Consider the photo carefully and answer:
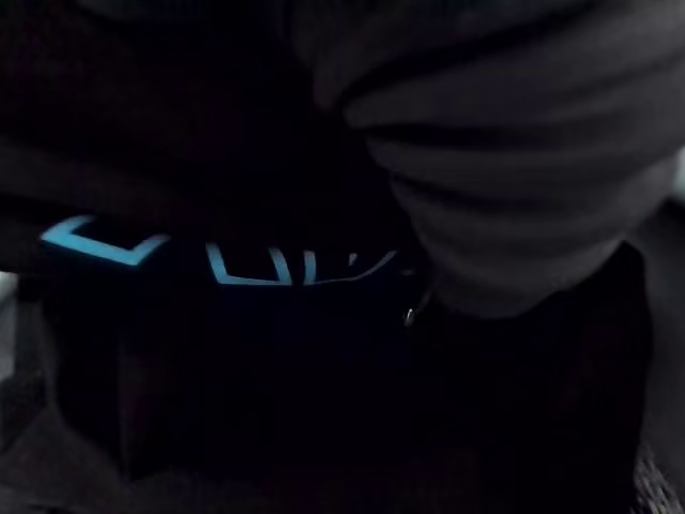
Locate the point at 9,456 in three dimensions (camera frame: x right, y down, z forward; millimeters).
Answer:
(-112, 62, 104)

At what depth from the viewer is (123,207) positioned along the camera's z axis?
94mm

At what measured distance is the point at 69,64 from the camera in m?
0.075

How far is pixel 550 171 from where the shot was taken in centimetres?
7.5

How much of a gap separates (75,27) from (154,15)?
0.018 m

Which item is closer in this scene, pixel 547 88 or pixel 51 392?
pixel 547 88

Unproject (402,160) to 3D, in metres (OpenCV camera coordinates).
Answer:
(0.010, -0.020, 0.061)

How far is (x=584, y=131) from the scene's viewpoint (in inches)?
2.72

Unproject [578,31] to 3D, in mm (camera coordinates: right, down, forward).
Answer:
(39, -40, 55)

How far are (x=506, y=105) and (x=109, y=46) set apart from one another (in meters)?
0.086

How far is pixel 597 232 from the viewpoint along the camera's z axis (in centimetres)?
6.8

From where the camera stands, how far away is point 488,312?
0.093 m

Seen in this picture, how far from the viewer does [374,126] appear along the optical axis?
0.198 ft

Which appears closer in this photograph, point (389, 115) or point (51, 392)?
point (389, 115)

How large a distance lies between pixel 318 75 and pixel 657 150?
8.0cm

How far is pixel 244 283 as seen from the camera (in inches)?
4.24

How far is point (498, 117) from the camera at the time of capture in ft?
0.222

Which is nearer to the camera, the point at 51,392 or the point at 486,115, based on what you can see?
the point at 486,115

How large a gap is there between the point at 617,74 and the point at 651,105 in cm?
1.4
